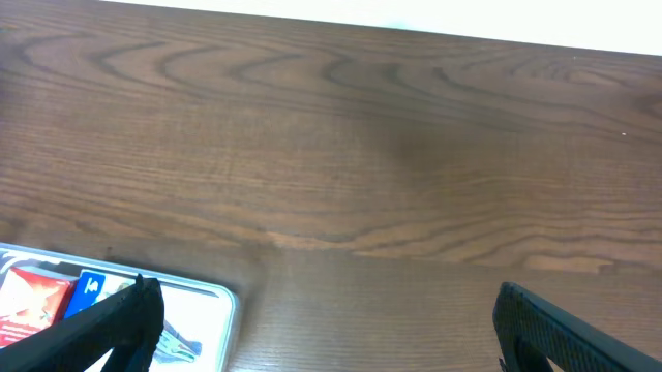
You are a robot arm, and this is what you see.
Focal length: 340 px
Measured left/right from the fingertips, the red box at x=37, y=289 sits 30.6 cm to the left.
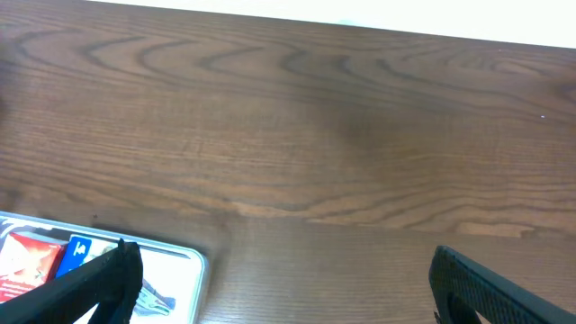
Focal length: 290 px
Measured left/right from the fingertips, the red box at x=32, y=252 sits 30.7 cm to the left.
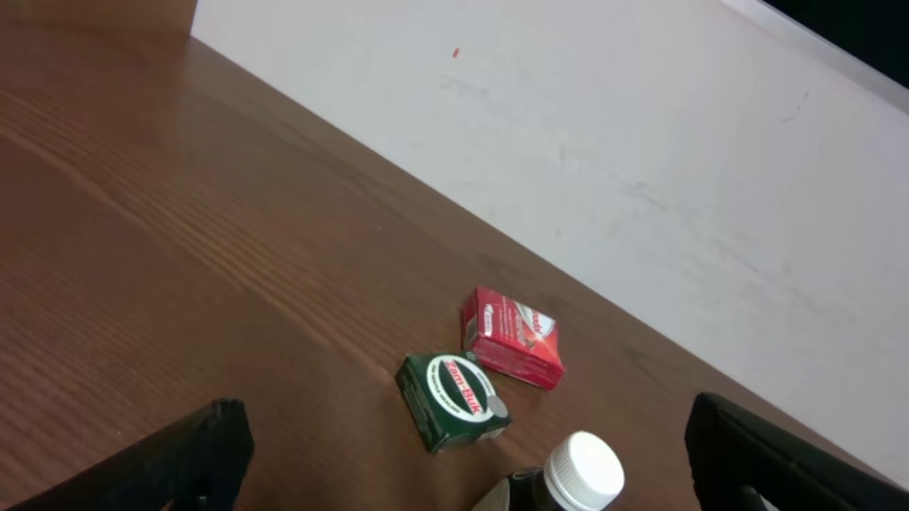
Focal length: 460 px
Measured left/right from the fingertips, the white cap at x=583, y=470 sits 5.2 cm to the right.
